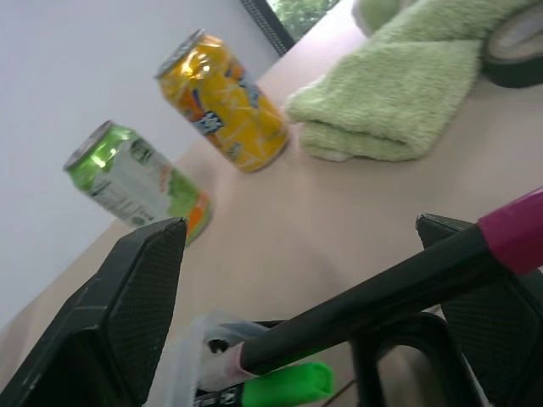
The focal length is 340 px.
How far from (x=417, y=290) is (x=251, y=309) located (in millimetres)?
136

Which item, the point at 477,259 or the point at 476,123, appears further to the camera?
the point at 476,123

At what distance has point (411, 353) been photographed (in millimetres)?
114

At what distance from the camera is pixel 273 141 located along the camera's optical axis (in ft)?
0.88

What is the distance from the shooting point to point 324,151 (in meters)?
0.22

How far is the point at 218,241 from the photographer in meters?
0.26

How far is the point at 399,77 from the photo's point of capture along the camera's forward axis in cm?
18.2

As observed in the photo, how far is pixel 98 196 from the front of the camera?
24.4 cm

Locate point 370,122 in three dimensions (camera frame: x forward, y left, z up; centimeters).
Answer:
(18.2, -5.4, 4.4)

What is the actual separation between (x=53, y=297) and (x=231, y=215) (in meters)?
0.32

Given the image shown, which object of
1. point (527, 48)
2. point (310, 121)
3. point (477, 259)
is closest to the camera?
point (477, 259)

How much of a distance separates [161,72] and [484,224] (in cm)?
23.6

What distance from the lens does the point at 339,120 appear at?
197mm

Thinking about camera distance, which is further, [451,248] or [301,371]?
[301,371]

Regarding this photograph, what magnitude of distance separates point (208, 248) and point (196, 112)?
10.4 cm

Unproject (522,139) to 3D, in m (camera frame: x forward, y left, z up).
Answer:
(0.150, -0.113, 0.029)

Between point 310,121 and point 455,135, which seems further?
point 310,121

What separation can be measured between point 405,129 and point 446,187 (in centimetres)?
3.6

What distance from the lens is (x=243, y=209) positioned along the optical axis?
0.872 ft

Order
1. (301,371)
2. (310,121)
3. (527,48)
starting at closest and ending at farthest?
(301,371)
(527,48)
(310,121)

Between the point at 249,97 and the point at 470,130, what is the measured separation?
150 millimetres

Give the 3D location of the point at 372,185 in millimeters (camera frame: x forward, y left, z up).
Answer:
(192, -57, 11)

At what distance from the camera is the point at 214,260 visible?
0.809 feet
